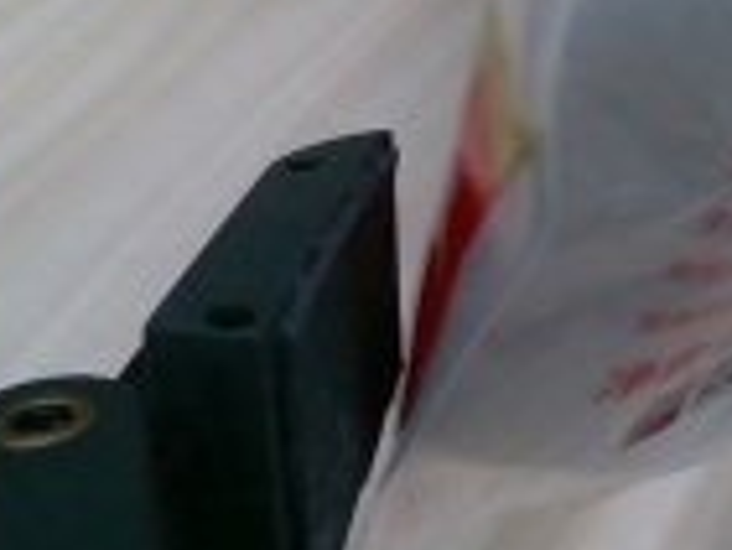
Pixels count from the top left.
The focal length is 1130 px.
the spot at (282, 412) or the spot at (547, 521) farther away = the spot at (547, 521)
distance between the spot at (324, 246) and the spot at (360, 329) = 1 cm
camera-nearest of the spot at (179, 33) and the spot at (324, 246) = the spot at (324, 246)
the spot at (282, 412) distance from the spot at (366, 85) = 19 cm
